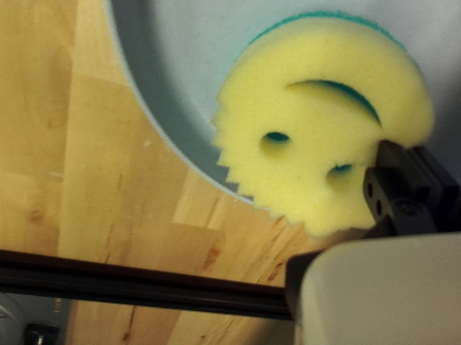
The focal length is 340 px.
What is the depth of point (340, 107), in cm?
13.9
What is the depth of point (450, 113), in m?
0.205
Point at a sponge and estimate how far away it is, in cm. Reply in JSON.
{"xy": [323, 95], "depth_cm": 13.9}
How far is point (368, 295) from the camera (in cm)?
6.7
